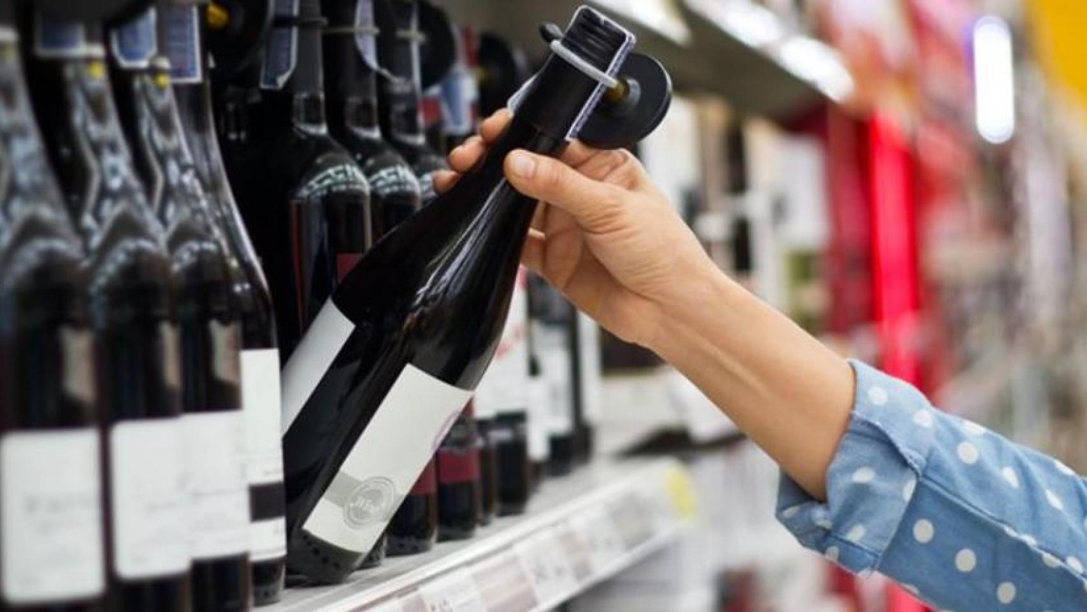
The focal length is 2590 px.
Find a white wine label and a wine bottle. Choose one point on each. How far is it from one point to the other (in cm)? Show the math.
White wine label: pixel (263, 442), depth ≈ 120.0 cm
Wine bottle: pixel (417, 325), depth ≈ 130.4 cm
Gap in the image plane ≈ 8.5 cm
Depth gap = 130.4 - 120.0 = 10.4 cm
Distance = sqrt(gap in the image plane^2 + depth gap^2) = sqrt(8.5^2 + 10.4^2) = 13.4 cm
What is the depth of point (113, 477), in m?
1.05
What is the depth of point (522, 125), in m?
1.32
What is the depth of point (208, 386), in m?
1.13
